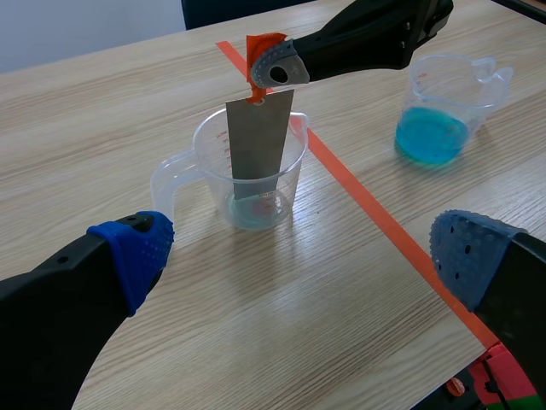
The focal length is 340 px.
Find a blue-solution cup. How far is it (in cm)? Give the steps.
Pixel: (455, 90)
Edges: (440, 163), (464, 57)
Span in the image = sqrt((464 - 440)^2 + (163 - 57)^2) = 109 px
Physical span: about 11.2 cm
Depth = focal length * physical span / span in the image = 340 * 11.2 / 109 = 34.9 cm
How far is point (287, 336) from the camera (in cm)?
25.9
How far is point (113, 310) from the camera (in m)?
0.08
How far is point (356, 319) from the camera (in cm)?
26.6
